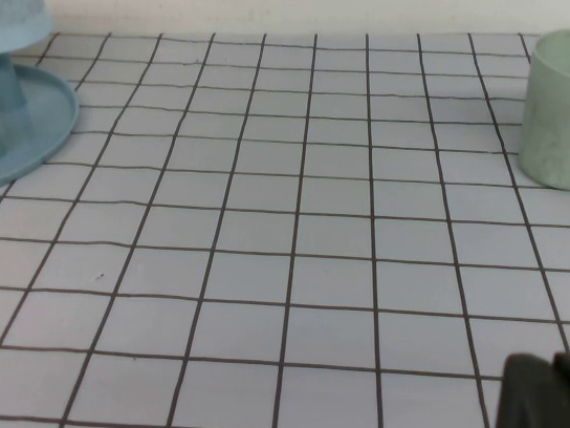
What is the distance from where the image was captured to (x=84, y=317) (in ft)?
1.01

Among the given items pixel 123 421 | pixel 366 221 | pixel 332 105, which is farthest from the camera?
pixel 332 105

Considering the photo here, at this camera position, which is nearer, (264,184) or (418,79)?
(264,184)

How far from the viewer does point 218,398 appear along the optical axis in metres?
0.28

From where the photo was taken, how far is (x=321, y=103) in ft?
1.51

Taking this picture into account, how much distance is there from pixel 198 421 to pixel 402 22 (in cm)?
39.3

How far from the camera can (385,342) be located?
0.30 m

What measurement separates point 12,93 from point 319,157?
0.21m

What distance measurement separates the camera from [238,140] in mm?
424

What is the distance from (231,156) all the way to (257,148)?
19 mm

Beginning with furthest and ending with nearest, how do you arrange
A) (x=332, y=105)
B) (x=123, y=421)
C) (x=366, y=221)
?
(x=332, y=105) → (x=366, y=221) → (x=123, y=421)

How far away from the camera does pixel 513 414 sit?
0.10 meters

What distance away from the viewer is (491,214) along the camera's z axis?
373 mm

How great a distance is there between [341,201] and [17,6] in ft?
0.74

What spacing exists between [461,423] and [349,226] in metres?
0.13

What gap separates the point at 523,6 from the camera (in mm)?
533

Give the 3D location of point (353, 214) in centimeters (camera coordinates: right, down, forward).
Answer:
(4.0, 0.0, 37.0)

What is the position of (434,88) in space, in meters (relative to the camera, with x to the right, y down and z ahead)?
(0.113, -0.095, 0.480)

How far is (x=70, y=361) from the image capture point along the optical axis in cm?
28.9

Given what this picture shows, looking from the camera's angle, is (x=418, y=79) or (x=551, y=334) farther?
(x=418, y=79)

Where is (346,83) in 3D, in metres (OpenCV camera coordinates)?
(0.047, -0.100, 0.484)

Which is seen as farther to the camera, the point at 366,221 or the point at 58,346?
the point at 366,221

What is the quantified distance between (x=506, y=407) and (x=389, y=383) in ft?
0.59
